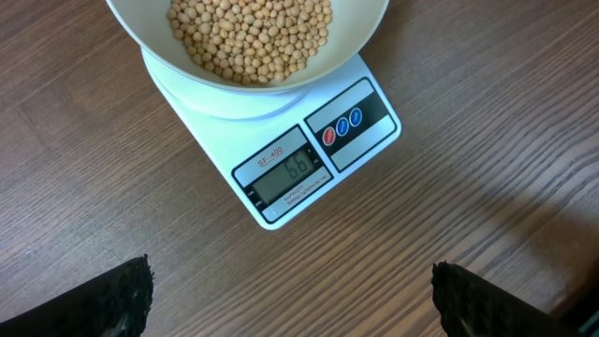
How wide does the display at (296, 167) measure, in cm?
~1.9 centimeters.
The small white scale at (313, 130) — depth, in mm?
~252 millimeters.
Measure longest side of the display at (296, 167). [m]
~0.051 meters.
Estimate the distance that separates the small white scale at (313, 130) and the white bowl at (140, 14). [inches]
~5.6 inches.
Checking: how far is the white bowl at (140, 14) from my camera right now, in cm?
~18.0 centimeters.
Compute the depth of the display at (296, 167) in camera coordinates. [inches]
~9.9 inches.
